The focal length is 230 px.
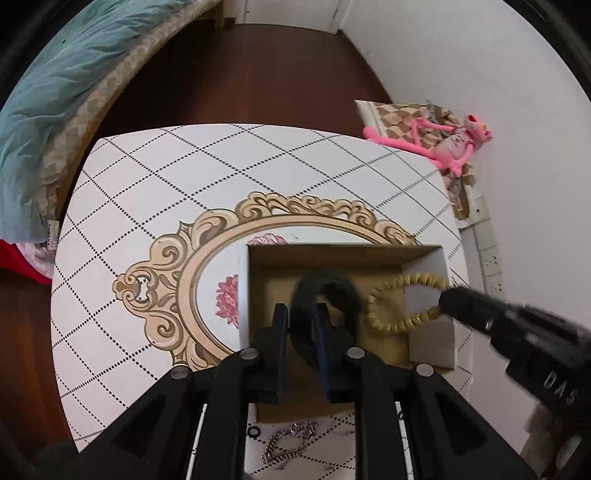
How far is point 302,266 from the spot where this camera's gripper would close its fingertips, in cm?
8.4

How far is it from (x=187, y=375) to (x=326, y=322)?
67 millimetres

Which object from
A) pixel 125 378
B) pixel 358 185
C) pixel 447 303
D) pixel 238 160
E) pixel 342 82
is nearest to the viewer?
pixel 447 303

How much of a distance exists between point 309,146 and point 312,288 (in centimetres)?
20.8

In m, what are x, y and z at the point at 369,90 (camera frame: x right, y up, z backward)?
(0.453, 0.997, -1.100)

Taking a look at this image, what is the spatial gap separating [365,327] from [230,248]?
15.4cm

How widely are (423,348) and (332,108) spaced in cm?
111.3

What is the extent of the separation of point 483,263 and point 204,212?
31.52 inches

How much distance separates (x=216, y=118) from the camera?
0.801 metres

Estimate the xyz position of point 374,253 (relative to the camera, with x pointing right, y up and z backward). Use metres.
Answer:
(0.067, -0.002, -0.189)

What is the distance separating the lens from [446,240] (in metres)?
0.276

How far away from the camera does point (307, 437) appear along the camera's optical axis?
17.1 centimetres

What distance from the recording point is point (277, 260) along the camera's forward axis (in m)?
0.188

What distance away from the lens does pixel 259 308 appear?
19.8cm

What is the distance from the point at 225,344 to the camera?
0.187 meters

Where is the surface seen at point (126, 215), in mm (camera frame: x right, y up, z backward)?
(-190, 39, -198)

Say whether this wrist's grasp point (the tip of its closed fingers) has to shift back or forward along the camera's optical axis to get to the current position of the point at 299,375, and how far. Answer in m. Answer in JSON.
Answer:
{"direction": "forward", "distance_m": 0.052}

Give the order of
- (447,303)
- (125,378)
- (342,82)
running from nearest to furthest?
(447,303) → (125,378) → (342,82)

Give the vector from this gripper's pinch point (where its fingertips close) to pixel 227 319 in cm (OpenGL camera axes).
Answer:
(-6.3, -2.8, -6.4)

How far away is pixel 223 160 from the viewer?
0.787 ft

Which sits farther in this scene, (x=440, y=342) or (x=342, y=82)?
(x=342, y=82)

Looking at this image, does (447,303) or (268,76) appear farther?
(268,76)

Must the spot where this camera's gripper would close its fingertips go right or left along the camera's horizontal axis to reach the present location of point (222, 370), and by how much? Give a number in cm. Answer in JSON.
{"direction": "left", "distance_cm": 2.6}

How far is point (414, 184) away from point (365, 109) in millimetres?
547

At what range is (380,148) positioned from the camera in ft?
0.975

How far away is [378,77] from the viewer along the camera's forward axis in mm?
1041
